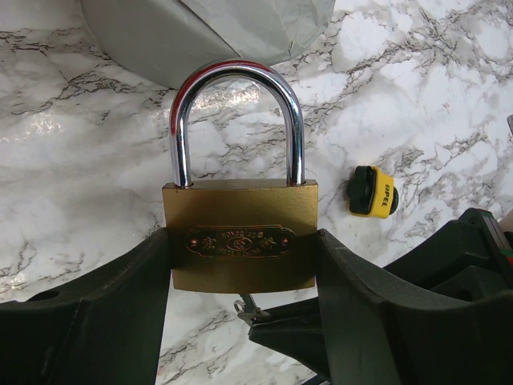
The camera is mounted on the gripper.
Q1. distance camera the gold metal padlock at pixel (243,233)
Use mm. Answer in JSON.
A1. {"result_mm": 134}

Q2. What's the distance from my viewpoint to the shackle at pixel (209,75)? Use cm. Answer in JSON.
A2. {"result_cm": 12.4}

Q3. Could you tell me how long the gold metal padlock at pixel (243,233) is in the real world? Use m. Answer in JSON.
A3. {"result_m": 0.099}

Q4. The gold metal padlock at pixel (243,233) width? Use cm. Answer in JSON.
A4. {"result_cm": 5.5}

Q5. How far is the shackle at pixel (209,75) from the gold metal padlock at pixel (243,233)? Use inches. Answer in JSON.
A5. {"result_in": 2.6}

